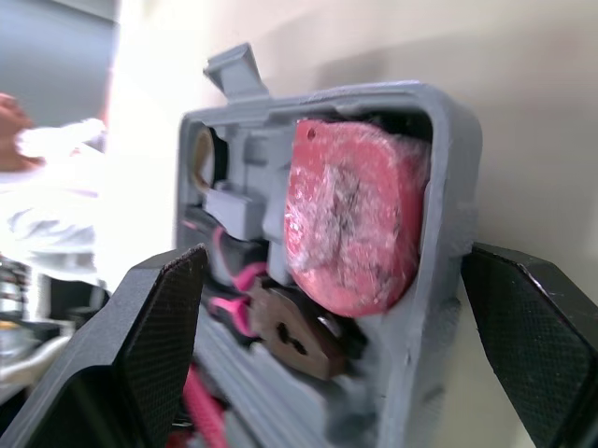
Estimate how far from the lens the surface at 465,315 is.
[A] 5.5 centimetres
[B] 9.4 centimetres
B
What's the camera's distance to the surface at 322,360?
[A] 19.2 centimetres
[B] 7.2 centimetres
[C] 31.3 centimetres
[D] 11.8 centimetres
D
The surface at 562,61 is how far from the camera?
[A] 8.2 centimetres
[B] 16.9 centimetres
A
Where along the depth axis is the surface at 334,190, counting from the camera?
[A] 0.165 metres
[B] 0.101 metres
B
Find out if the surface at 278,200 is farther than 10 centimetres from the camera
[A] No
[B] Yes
B
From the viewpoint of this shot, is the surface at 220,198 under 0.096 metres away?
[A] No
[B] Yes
A
